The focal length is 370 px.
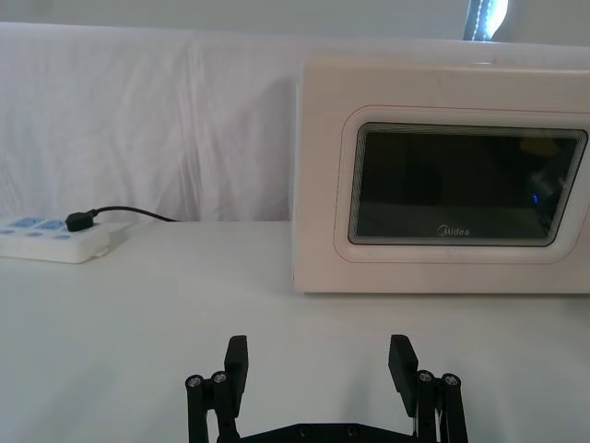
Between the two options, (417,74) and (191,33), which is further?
(191,33)

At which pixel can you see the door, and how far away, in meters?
[461, 185], 0.368 meters

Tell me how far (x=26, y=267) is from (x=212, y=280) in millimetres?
243

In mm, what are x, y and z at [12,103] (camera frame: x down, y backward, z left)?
(-189, -580, 458)

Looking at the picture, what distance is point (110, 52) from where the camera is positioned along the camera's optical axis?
569 millimetres

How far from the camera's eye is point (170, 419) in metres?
0.27

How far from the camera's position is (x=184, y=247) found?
0.53m

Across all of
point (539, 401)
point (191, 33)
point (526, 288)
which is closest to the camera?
point (539, 401)

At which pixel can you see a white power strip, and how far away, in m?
(51, 236), 0.472 m

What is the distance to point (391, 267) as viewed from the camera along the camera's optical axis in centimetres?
39.4

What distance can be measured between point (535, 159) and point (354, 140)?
18.6cm

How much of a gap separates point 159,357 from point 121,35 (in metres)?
0.50

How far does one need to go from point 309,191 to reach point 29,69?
1.707ft

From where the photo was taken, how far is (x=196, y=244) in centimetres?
54.4

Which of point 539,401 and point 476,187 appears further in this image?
point 476,187

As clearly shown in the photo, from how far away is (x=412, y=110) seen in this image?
1.079 ft

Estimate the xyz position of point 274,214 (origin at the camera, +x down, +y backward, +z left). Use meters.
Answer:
(-0.014, -0.695, 0.046)

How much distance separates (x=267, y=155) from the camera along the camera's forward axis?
25.81 inches

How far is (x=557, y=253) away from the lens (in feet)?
1.31
